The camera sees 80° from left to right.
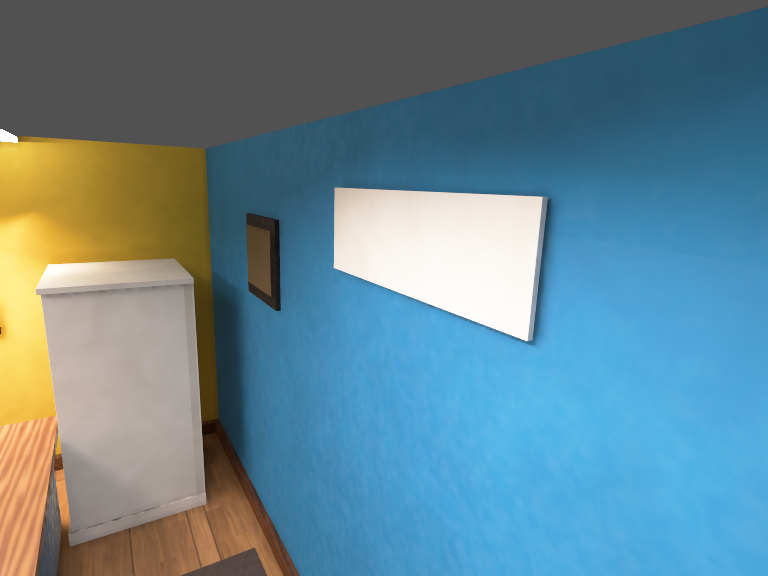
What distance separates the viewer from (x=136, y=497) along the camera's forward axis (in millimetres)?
3440

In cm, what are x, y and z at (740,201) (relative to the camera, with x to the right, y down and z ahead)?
(58.7, -14.2, 75.6)

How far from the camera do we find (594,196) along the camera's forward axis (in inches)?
38.44

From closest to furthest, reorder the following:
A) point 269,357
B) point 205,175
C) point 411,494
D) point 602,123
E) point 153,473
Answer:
1. point 602,123
2. point 411,494
3. point 269,357
4. point 153,473
5. point 205,175

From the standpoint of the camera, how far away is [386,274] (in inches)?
65.51

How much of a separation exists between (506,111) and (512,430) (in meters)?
0.835

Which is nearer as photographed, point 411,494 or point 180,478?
point 411,494

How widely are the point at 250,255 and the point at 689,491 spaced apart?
275.5 centimetres

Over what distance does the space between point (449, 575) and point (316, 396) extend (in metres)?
1.126

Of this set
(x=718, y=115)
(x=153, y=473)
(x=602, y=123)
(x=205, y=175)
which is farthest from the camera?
(x=205, y=175)

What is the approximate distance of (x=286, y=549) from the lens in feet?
10.283

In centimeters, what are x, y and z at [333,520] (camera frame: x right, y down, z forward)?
(-26.1, 120.1, 237.2)

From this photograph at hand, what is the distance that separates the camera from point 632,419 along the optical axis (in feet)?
3.106

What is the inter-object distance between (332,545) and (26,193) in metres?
3.532

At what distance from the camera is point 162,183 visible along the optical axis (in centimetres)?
412.3

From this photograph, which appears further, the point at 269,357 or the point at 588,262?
the point at 269,357

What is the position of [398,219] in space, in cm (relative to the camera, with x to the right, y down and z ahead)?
(4.9, -23.4, 156.7)

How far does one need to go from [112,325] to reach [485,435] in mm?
2800

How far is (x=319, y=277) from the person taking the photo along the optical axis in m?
2.258

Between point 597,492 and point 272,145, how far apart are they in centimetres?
237.7

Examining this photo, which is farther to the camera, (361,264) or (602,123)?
(361,264)

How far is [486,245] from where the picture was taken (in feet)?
4.004

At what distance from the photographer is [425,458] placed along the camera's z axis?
63.18 inches
